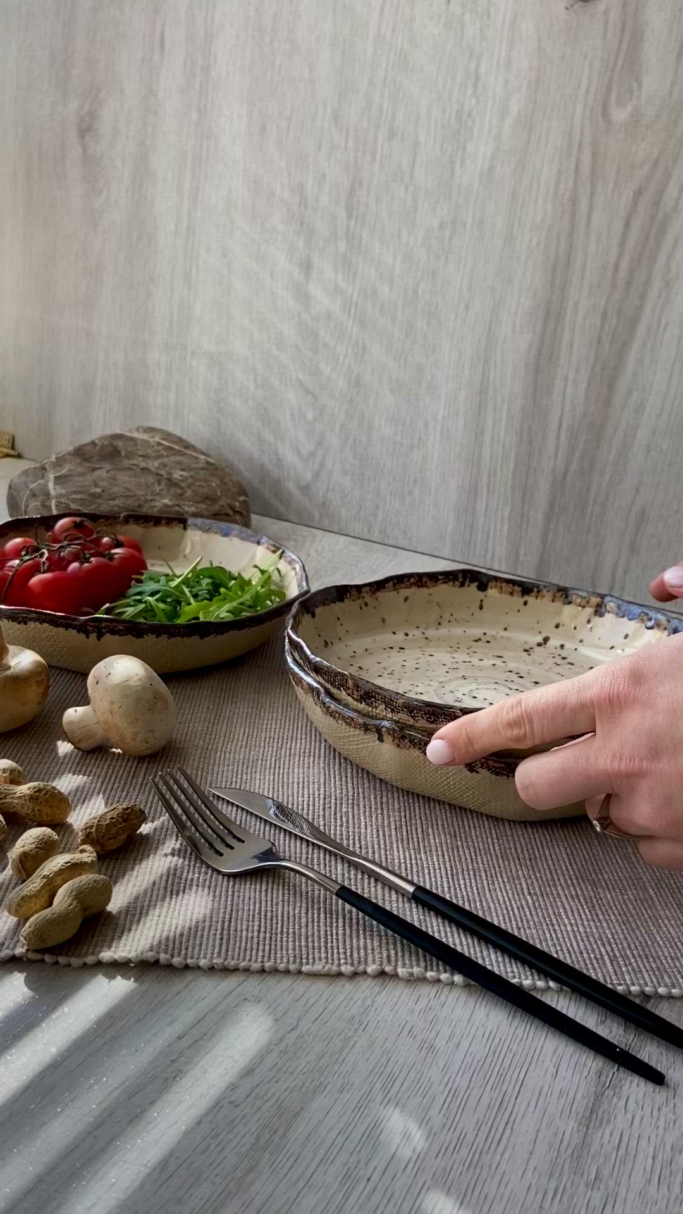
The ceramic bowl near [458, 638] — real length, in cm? I make the ceramic bowl near [458, 638] about 19 cm.
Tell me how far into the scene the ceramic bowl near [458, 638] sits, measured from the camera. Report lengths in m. The camera is 0.69 m from the ceramic bowl near [458, 638].
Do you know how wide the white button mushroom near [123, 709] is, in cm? Somewhere near 5 cm.
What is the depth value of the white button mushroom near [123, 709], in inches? It's about 23 in away.
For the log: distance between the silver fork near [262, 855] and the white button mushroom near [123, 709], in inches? It comes to 4 in.
